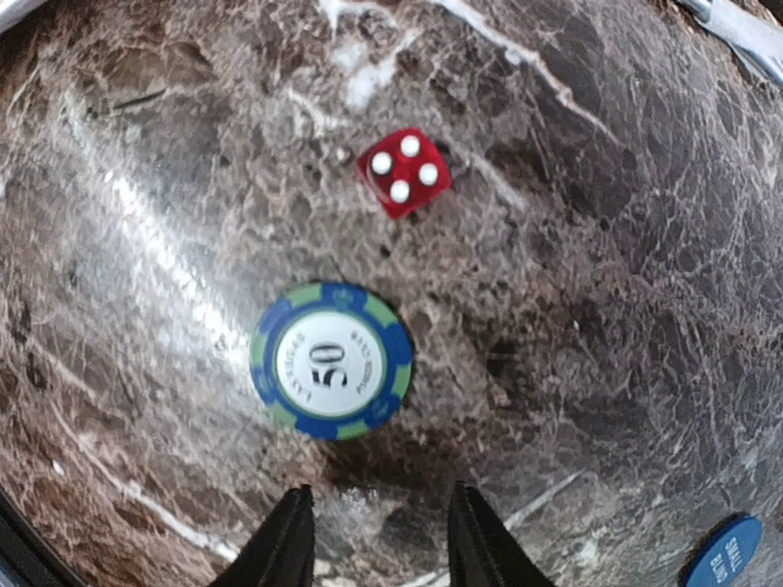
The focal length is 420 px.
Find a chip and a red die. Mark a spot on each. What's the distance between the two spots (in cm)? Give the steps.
Chip: at (330, 347), depth ≈ 10.1 cm
Red die: at (404, 168), depth ≈ 8.2 cm
Difference in the image plane ≈ 4.2 cm
Depth difference = 10.1 - 8.2 = 1.9 cm
Distance = sqrt(difference in the image plane^2 + depth difference^2) = sqrt(4.2^2 + 1.9^2) = 4.6 cm
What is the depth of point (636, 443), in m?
0.110
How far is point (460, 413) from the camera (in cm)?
10.6
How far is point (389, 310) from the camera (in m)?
0.101
